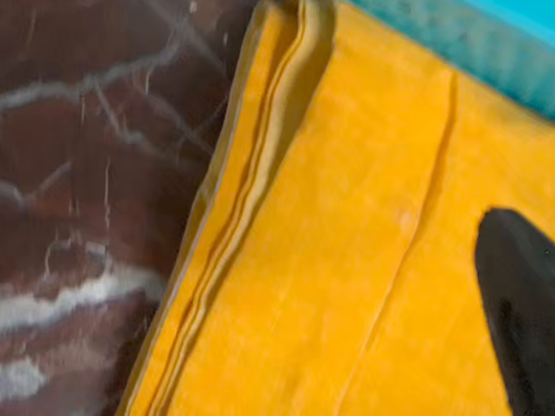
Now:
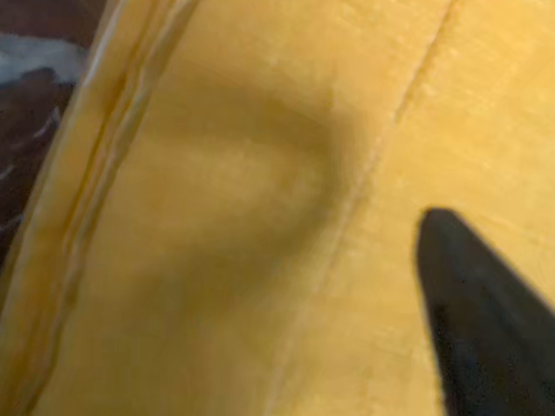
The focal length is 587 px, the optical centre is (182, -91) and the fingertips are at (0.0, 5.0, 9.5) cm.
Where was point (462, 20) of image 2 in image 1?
[409, 279]
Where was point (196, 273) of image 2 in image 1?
out of view
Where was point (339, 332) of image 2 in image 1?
out of view
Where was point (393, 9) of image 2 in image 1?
[359, 268]
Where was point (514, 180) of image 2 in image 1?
[465, 409]
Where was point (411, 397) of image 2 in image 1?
out of view
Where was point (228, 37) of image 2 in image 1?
[254, 281]
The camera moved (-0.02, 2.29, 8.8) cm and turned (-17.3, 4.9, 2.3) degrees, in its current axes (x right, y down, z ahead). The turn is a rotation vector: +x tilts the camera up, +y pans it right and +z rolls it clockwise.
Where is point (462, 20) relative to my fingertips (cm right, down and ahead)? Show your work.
Match in image 1: (409, 279)
Lens distortion: small
Corrected for the turn = (409, 279) rotated by (17.3, -4.9, -2.3) degrees = (338, 52)
Parallax in x = 338 - 462 = -124 px
Pixels from centre = 338 - 182 = 156 px
Depth = (focal length × move right - pixels from centre × move ahead) / parallax = (587 × (-0.02) - 156 × 8.8) / (-124) = (-11.74 - 1372.8) / (-124) = -1384.54 / (-124) = 11.2 cm
Right of the camera = (x - centre x) × depth / focal length = (462 - 182) × 11.2 / 587 = 5.3 cm
Down from the camera = (y - centre y) × depth / focal length = (20 - (-91)) × 11.2 / 587 = 2.1 cm
From the fingertips = (right, down, depth) - fingertips = (5.3, 2.1, 11.2) - (0.0, 5.0, 9.5) = (5.3, -2.9, 1.7) cm
Would the fingertips close on that exact spot? no
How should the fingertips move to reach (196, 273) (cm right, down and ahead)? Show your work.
Match in image 1: out of view, so can't triangulate
Depth ≈ 9.4 cm
Right of the camera ≈ 0.2 cm
Down from the camera ≈ 5.5 cm
From the fingertips = (right, down, depth) - fingertips = (0.2, 5.5, 9.4) - (0.0, 5.0, 9.5) = (0.2, 0.5, -0.1) cm
Would the fingertips close on that exact spot? yes
